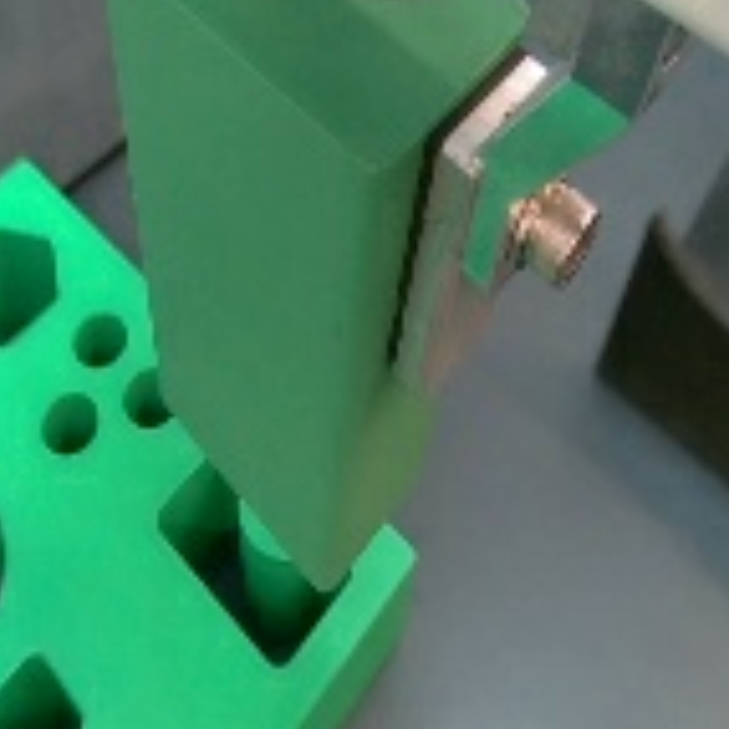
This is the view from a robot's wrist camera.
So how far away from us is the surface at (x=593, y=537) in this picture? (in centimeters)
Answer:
34.4
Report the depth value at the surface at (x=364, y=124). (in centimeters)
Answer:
10.8
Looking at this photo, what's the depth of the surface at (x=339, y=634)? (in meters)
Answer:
0.261
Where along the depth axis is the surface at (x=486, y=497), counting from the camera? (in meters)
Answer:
0.349
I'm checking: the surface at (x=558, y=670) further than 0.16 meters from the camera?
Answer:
yes
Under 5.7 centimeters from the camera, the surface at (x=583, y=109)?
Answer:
no
